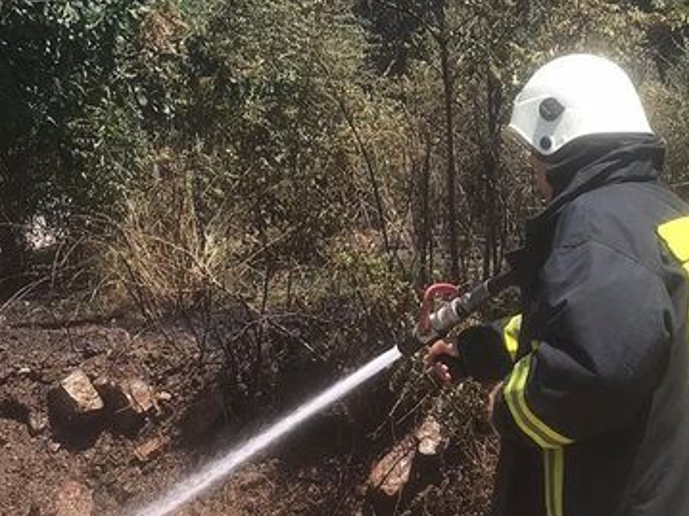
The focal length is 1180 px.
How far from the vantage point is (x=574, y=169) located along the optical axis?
220 centimetres

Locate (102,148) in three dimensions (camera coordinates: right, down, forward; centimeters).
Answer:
(-147, -67, 722)

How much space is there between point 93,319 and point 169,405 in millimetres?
884

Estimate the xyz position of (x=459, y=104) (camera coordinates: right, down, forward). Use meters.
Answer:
(0.54, -0.72, 5.51)

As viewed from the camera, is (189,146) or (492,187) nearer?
(492,187)

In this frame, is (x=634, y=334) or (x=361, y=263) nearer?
(x=634, y=334)

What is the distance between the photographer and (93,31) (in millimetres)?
6456

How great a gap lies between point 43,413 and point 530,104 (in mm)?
4515

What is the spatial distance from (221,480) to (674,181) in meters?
3.57

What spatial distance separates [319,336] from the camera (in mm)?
5885

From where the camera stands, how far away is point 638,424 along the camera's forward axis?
207 centimetres

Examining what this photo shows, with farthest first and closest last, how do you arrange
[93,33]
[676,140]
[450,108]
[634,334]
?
[676,140], [93,33], [450,108], [634,334]

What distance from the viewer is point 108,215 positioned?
7.00 meters

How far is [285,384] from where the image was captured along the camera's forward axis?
238 inches

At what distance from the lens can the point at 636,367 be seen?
1.94 m

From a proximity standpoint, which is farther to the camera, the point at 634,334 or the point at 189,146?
the point at 189,146

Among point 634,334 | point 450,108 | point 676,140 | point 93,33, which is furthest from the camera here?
point 676,140

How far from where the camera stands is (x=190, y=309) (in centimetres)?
622

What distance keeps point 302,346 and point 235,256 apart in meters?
0.58

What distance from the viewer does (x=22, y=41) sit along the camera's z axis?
646 cm

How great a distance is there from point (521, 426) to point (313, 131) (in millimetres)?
3884

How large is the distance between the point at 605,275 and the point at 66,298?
18.2 ft

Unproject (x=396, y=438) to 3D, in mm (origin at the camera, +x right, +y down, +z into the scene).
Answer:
(244, 847, 5540)
